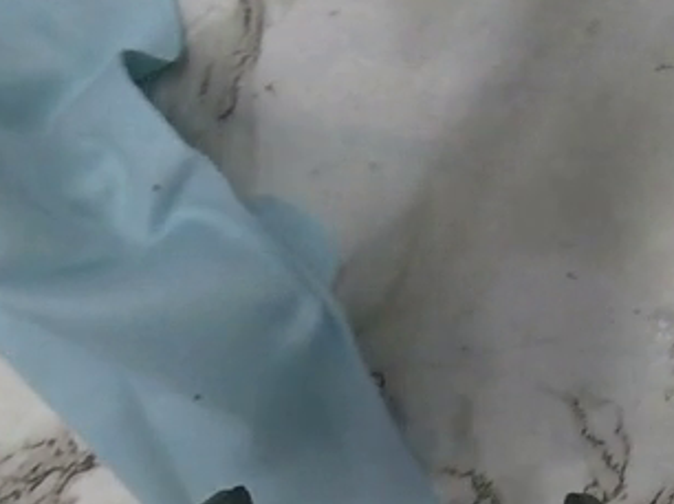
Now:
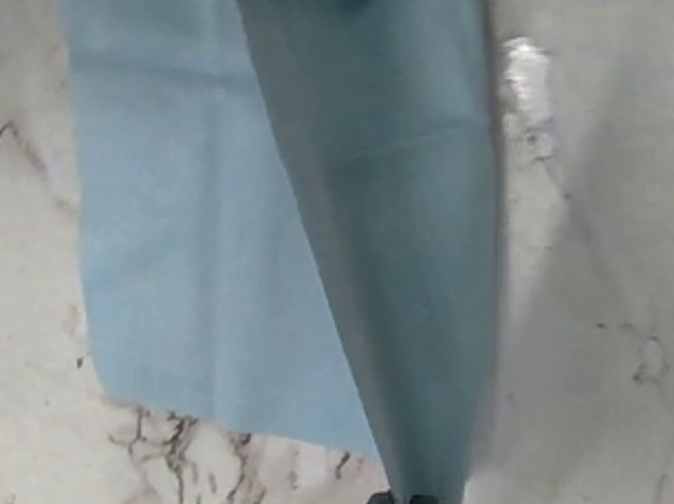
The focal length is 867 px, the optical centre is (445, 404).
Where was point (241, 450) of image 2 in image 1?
out of view
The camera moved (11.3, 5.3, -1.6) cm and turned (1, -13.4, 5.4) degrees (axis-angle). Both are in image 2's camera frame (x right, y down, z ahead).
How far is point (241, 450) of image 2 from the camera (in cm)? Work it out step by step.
In image 1: out of view, so can't triangulate
Depth by eye ≈ 19.2 cm
